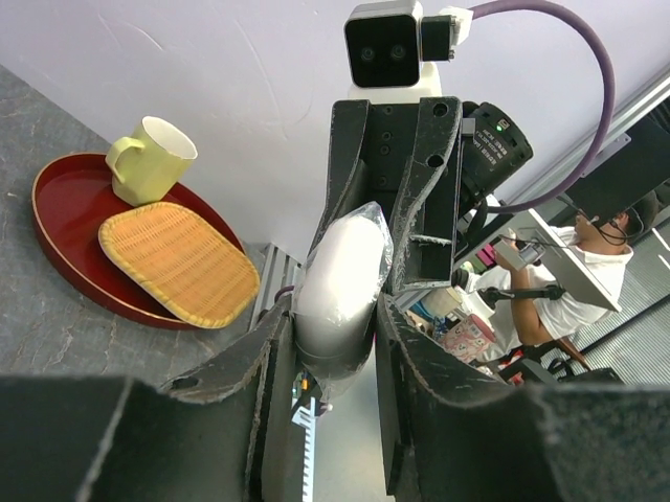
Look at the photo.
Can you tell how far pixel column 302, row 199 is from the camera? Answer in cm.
Roughly 77.5 cm

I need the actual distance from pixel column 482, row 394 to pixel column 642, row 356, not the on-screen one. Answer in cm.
Roughly 373.0 cm

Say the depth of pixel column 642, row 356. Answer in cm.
Roughly 299.0 cm

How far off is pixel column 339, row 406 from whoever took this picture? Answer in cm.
Roughly 61.9 cm

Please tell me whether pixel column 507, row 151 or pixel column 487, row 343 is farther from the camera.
Pixel column 487, row 343

